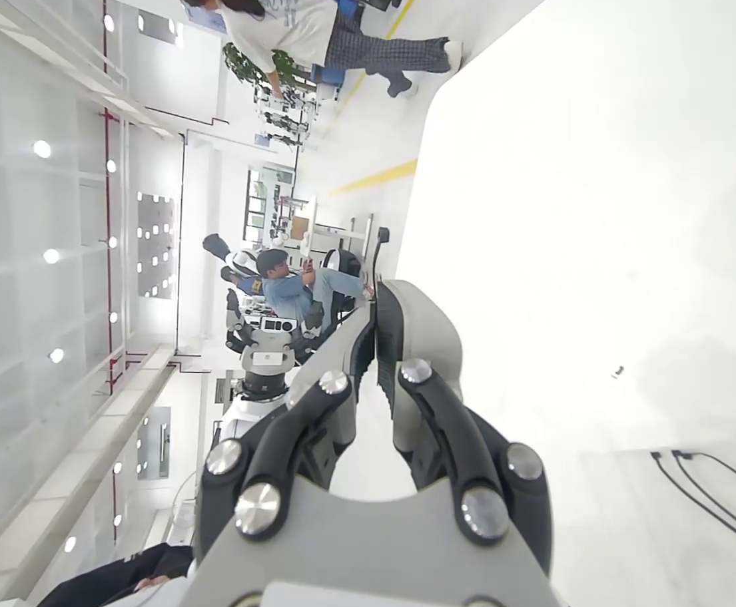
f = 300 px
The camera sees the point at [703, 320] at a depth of 19 cm.
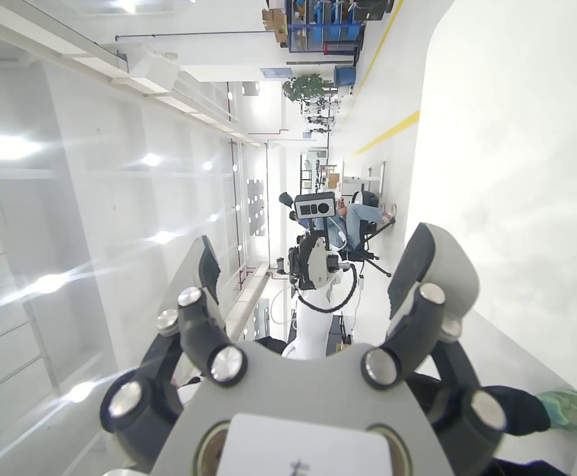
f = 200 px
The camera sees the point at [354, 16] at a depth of 300 cm.
